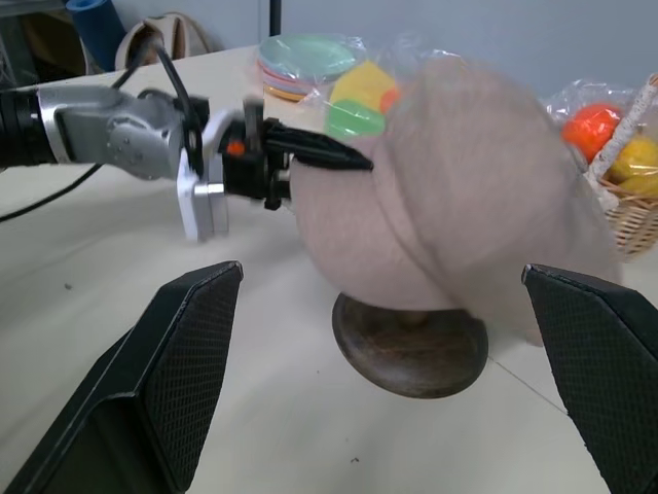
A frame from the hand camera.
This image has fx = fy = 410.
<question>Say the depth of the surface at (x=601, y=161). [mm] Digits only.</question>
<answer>445</answer>
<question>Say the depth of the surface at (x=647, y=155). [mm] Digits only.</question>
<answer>445</answer>
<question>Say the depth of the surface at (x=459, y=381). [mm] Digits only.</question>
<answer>340</answer>
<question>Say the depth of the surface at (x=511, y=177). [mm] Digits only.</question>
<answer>200</answer>
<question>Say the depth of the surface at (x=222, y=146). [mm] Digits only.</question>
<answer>278</answer>
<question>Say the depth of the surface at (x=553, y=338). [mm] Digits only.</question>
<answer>91</answer>
